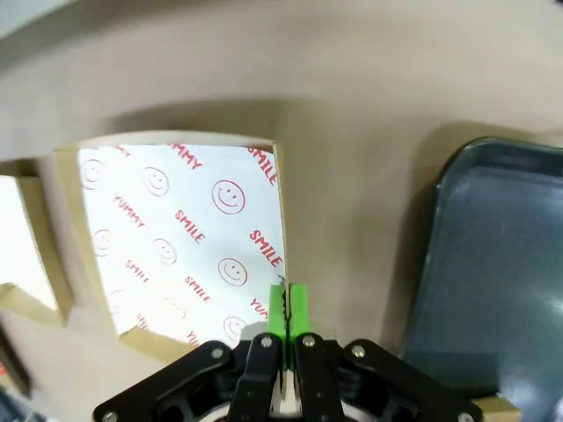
- Report the depth value at the surface at (482,161). Answer in centimetres. A rough figure will do. Just the number.
= 15
- I'd like to know which is nearer the camera: the surface at (324,398) or the surface at (450,100).
= surface at (324,398)
- For the surface at (76,368) and the surface at (462,182), whose distance to the camera is larger?
= surface at (76,368)
- Estimate the distance from the camera to the surface at (485,403). Answer in centimetres. A rough figure will do. Just the number.
= 22
- Distance from the surface at (450,100) to the surface at (76,81)? Answer in centimetres. A rough figure will do. Just the number.
= 24
- Work out how far the surface at (76,81) is from the camera's viewpoint. Answer in centimetres. A rough figure will do. Just the number.
= 17
